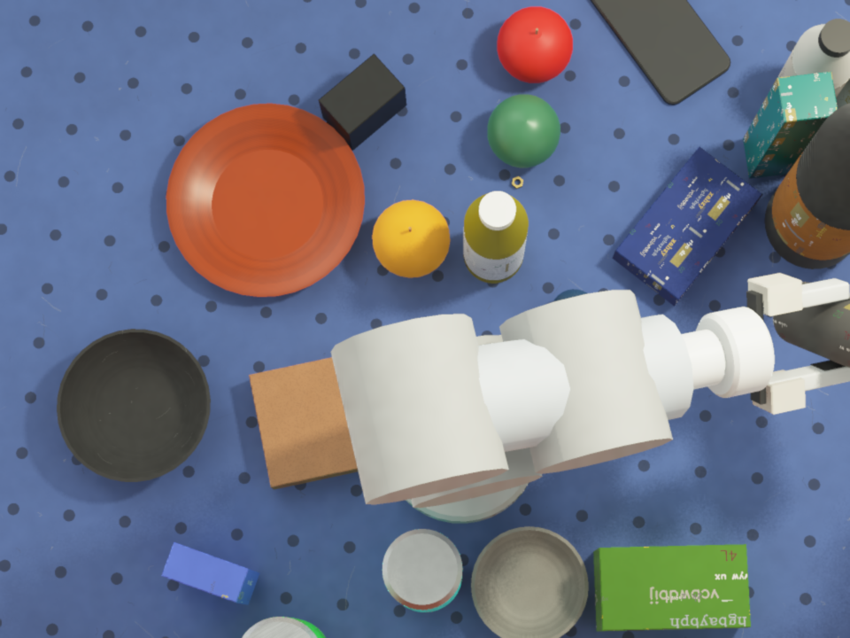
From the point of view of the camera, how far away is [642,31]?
1657 millimetres

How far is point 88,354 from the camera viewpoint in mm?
1588

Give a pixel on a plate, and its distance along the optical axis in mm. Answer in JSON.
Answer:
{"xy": [265, 199], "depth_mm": 1639}

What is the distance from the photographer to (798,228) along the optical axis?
1527 millimetres

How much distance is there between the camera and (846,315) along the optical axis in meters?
1.390

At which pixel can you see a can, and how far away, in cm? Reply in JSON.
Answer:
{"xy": [422, 570], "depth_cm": 145.9}

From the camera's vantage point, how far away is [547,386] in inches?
50.88

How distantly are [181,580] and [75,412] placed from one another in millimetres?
199

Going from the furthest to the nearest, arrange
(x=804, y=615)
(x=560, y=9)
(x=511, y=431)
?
(x=560, y=9) > (x=804, y=615) > (x=511, y=431)

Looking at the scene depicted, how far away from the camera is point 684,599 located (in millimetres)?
1506

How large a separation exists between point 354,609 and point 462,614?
0.096 metres

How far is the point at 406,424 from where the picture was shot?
48.96 inches

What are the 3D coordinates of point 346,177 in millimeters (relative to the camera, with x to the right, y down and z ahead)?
(-72, -129, 1630)

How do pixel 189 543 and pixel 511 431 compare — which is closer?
pixel 511 431

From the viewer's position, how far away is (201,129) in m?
1.635

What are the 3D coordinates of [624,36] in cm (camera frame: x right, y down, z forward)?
(18.6, -26.3, 165.7)

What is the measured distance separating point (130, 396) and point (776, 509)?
589 mm

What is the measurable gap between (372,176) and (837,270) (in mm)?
434
